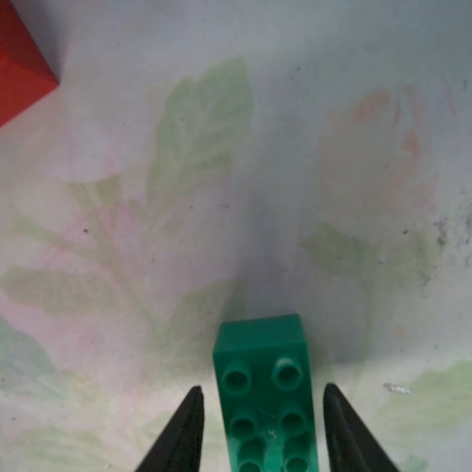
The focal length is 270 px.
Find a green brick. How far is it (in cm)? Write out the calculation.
Pixel: (260, 354)
Edge pixels: (220, 402), (311, 392)
Size in pixels = √((311 - 220)² + (402 - 392)²) = 92 px
Real size ≈ 3.0 cm
Distance = focal length × real size / size in pixels = 270 × 3.0 / 92 = 8.8 cm
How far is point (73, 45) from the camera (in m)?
0.089
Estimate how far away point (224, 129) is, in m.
0.094
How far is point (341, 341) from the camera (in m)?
0.108
